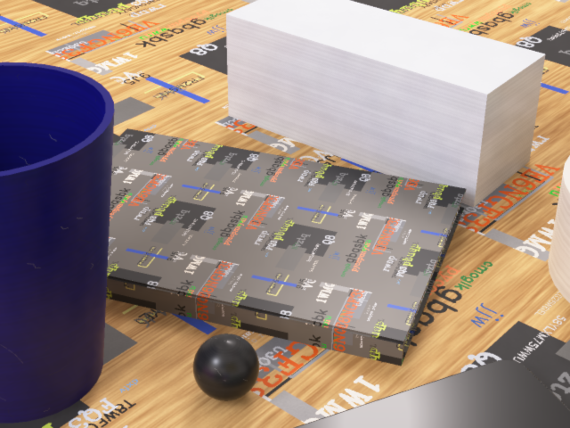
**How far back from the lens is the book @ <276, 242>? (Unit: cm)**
It's roughly 48.0 cm from the lens.

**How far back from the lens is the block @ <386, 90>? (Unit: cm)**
It's roughly 53.6 cm from the lens.

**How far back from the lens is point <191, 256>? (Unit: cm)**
It's roughly 47.1 cm from the lens.

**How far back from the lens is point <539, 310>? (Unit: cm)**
It's roughly 45.8 cm from the lens.

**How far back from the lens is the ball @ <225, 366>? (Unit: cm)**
It's roughly 39.2 cm from the lens.

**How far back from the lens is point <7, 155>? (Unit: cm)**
It's roughly 41.4 cm from the lens.

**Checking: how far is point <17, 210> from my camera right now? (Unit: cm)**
Its depth is about 33.7 cm.

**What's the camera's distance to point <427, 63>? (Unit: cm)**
Estimated at 52.8 cm.

